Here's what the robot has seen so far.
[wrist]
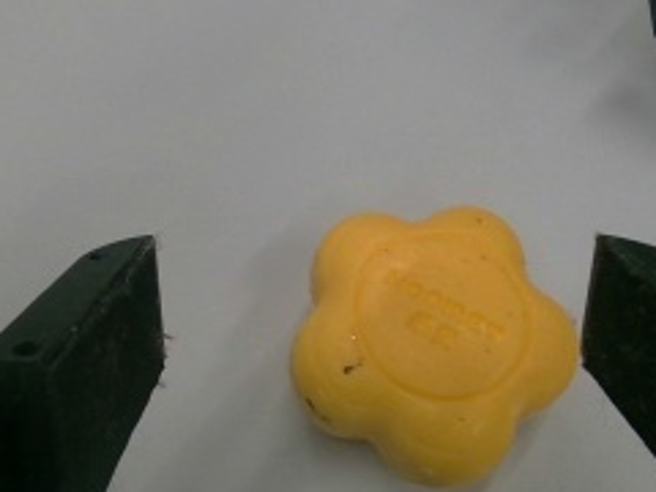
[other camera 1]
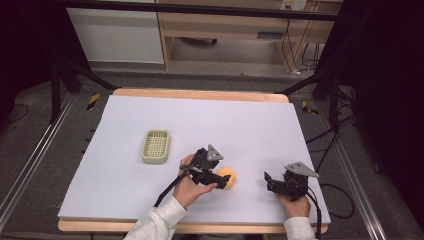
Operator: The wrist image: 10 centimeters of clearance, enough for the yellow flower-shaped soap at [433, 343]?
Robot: yes
